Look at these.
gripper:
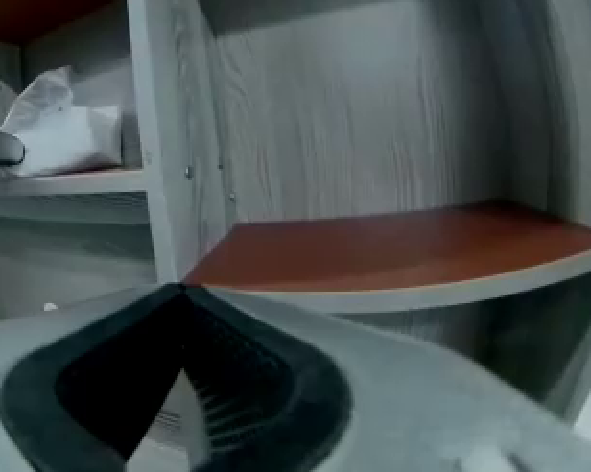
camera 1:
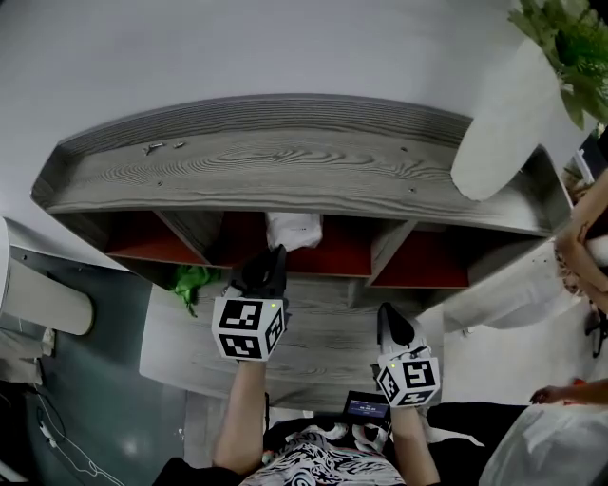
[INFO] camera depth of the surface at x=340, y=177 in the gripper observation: 0.258 m
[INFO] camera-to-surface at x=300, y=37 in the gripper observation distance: 0.221 m
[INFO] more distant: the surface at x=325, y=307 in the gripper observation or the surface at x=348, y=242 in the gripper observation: the surface at x=348, y=242 in the gripper observation
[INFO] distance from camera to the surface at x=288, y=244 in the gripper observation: 0.212 m
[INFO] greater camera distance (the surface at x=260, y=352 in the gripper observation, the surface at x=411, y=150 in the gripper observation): the surface at x=411, y=150 in the gripper observation
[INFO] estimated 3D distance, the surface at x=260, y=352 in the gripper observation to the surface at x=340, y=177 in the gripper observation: 0.201 m
